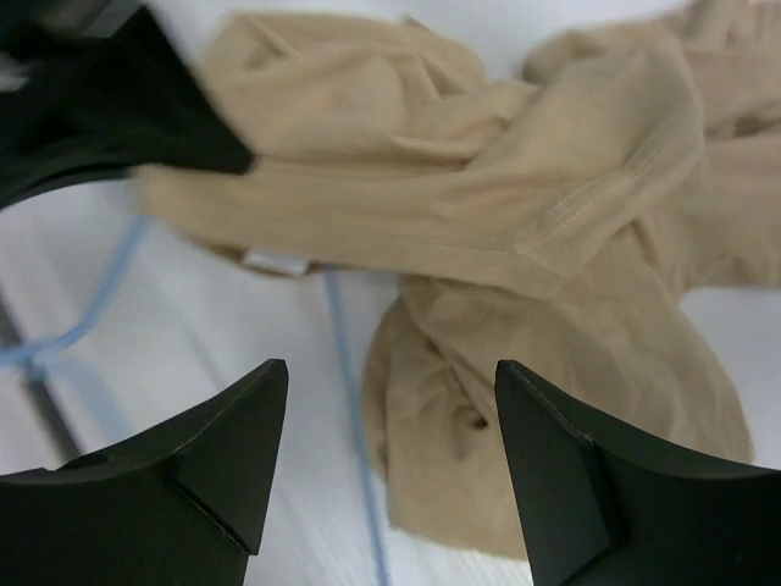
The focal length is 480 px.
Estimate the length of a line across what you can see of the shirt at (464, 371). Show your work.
Real span ~ 28.5 cm
Edge pixels: (456, 42), (469, 549)
Span in the image = sqrt((469 - 456)**2 + (549 - 42)**2) = 507 px
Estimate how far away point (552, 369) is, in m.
0.237
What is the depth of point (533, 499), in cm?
10.8
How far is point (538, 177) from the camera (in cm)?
23.5
